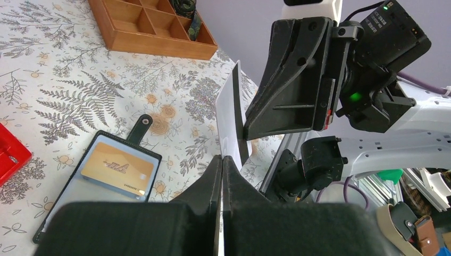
If the gripper's fingertips can travel only 10 centimeters, is the gold card out of reach?
A: No B: Yes
B
So in this frame, is the gripper off to the left or the right of the red tray at 14,153?
A: left B: right
B
